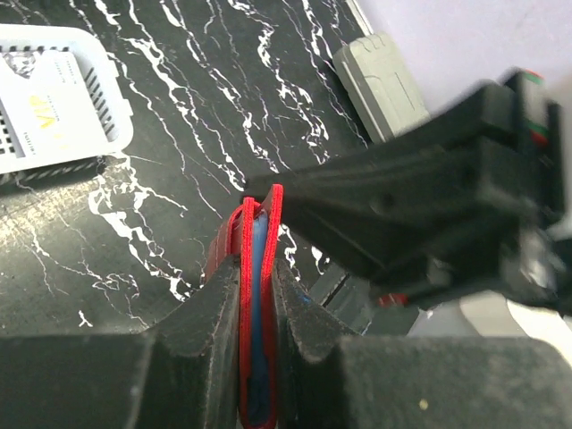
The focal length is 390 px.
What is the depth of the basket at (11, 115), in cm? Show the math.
True size: about 11.5 cm
Opposite edges: (11, 25), (11, 180)
Apparent size = 180 - 25 = 155 px
Depth = focal length * true size / apparent size = 390 * 11.5 / 155 = 28.9 cm
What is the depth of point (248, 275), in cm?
12.2
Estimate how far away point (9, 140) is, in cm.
30.5
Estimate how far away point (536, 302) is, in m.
0.16
